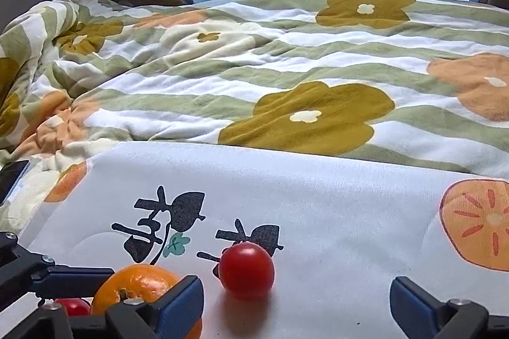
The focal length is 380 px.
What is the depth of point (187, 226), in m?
0.25
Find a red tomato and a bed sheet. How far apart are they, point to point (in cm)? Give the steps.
Red tomato: at (245, 264), depth ≈ 20.0 cm
Bed sheet: at (460, 86), depth ≈ 66.1 cm
Difference across the image ≈ 43.0 cm
Depth difference = 66.1 - 20.0 = 46.1 cm
Straight-line distance = √(difference across the image² + depth difference²) = √(43.0² + 46.1²) = 63.0 cm
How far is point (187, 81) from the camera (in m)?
0.79
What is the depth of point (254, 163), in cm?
29.3
